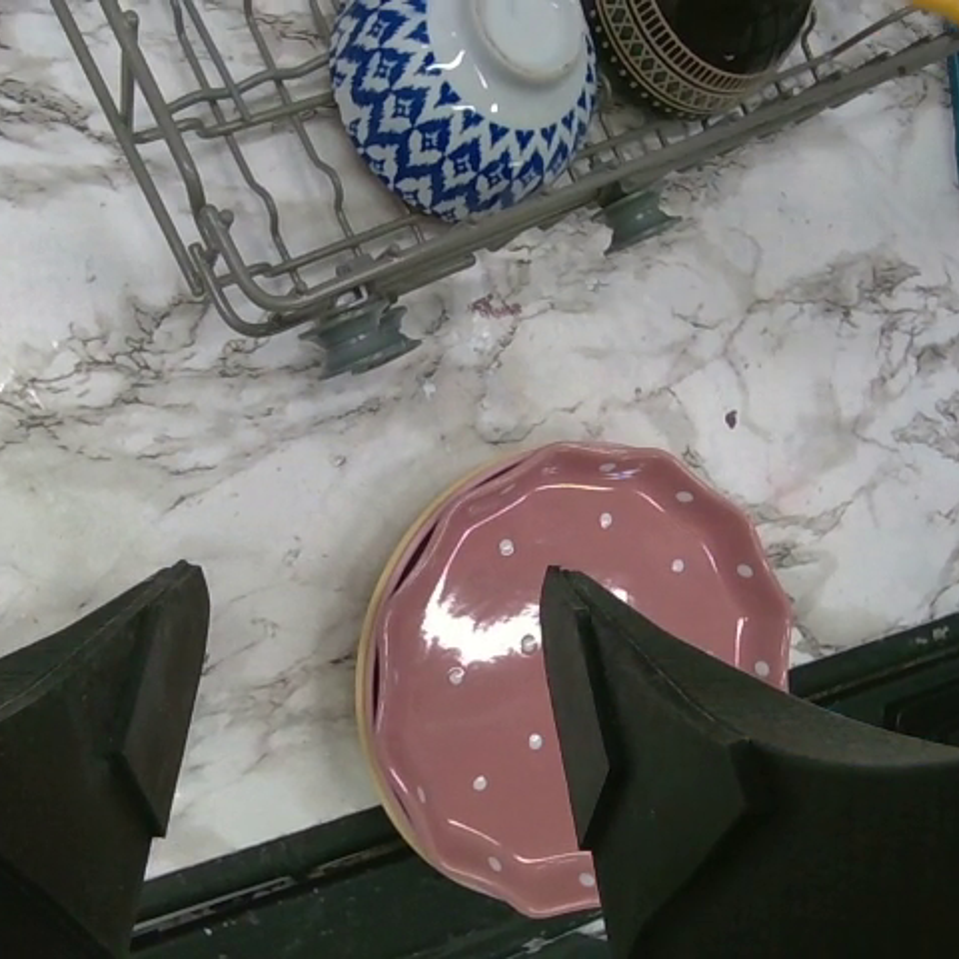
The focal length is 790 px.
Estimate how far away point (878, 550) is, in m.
0.449
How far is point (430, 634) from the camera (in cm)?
31.6
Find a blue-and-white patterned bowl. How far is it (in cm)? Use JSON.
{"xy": [466, 98], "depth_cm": 28.7}
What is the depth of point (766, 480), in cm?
41.8
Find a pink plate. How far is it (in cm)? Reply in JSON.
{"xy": [462, 744], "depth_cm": 32.2}
